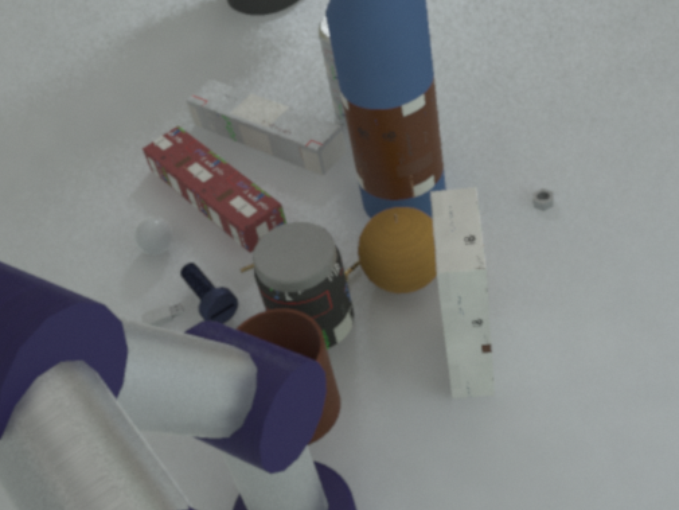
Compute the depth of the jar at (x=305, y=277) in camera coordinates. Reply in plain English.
Looks like 811 millimeters.
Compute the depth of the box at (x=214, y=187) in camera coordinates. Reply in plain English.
Looks like 1008 millimeters.
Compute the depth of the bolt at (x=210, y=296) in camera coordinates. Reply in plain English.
Looks like 902 millimeters.
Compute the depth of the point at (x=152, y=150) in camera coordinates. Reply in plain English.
Looks like 1067 millimeters.
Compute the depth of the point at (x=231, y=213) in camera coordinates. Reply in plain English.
Looks like 978 millimeters.
